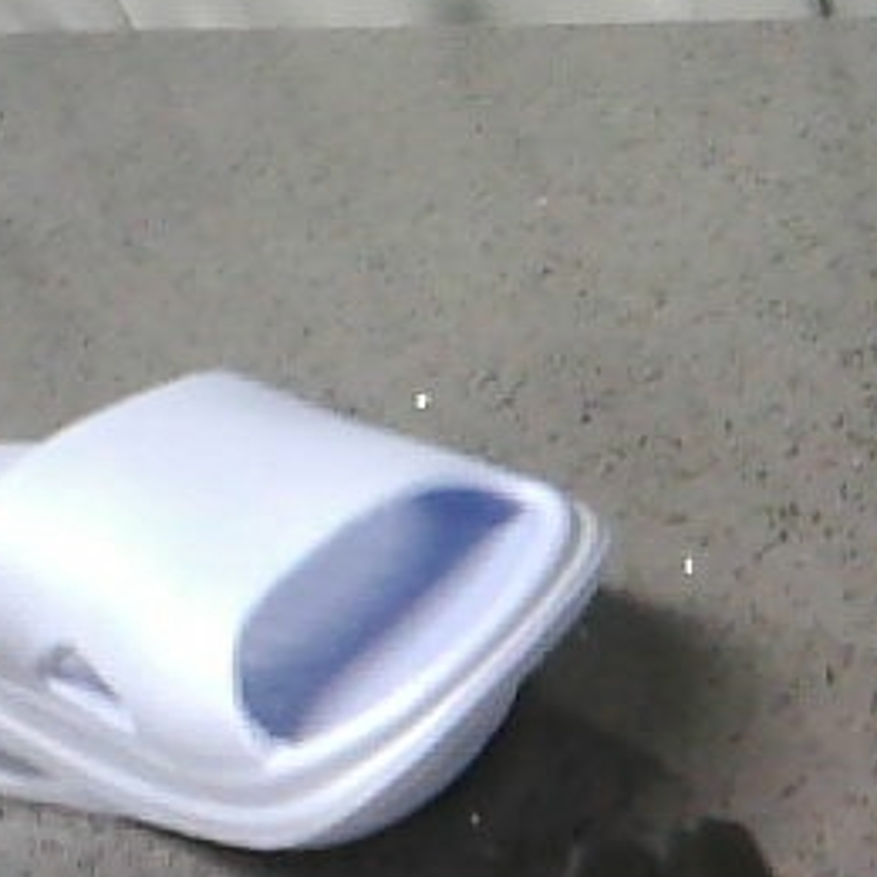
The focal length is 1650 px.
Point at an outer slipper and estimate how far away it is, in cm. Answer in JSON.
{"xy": [231, 612], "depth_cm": 29.5}
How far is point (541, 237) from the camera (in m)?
0.541
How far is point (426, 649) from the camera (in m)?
0.288
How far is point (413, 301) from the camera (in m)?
0.532
